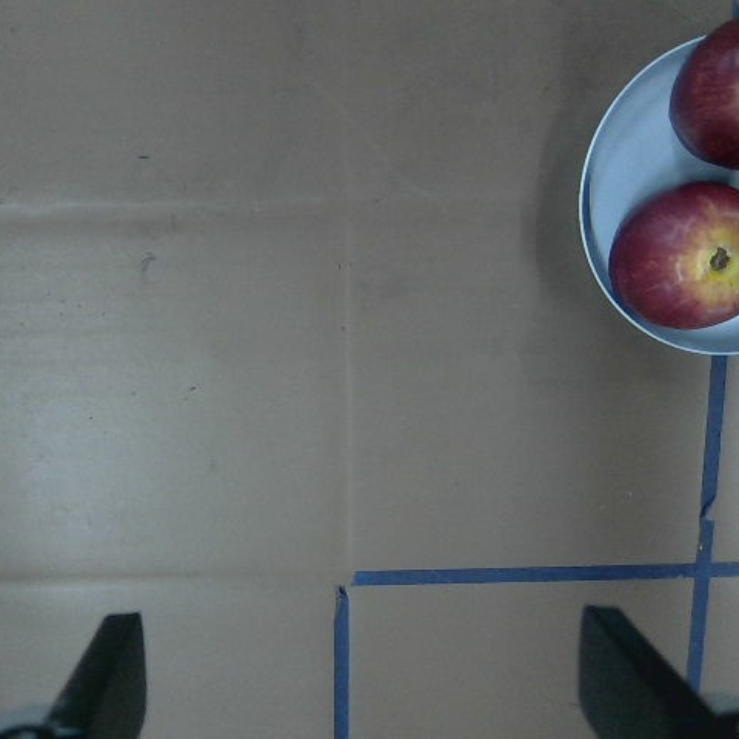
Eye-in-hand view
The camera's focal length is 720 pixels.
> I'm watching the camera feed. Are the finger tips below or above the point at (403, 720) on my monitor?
Above.
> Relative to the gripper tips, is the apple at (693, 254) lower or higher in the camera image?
Higher.
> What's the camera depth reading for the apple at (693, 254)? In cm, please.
36.5 cm.
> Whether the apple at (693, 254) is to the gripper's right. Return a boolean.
True
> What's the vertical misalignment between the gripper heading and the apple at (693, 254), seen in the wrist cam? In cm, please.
Up: 9.6 cm.
